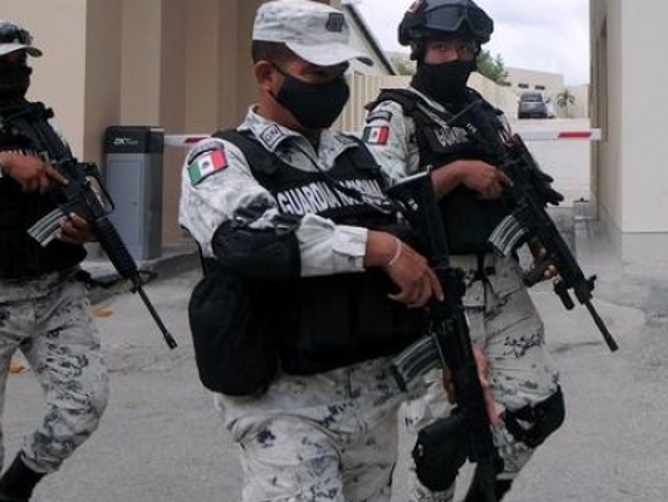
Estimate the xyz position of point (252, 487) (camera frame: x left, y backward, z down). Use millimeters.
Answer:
(172, -2218, 502)

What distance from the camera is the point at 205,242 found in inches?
86.7

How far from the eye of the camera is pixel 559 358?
626 centimetres

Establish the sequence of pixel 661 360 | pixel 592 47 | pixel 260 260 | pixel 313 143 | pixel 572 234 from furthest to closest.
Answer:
pixel 592 47 → pixel 572 234 → pixel 661 360 → pixel 313 143 → pixel 260 260

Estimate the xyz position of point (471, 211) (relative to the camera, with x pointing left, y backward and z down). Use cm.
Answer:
(-40, -311, -11)

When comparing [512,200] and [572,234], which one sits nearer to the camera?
[512,200]

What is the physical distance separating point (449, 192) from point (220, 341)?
1.14 meters

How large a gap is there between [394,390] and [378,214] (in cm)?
40

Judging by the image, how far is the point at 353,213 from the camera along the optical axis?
7.62 ft

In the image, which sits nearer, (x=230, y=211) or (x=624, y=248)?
(x=230, y=211)

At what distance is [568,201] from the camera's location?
17075 millimetres

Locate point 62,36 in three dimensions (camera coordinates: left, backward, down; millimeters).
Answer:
(2172, -8394, -1717)

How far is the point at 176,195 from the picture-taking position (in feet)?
35.3

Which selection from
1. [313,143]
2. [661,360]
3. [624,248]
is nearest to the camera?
[313,143]

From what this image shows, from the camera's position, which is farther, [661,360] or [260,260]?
[661,360]

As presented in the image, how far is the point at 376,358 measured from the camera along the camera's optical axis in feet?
7.63

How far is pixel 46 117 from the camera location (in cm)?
343

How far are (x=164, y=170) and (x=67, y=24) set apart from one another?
76.6 inches

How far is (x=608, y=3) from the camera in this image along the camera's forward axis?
10353 millimetres

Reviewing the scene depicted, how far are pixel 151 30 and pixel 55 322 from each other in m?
6.75

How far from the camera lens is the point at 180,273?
944 centimetres

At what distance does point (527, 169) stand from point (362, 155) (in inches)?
33.8

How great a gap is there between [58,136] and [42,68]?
529 centimetres
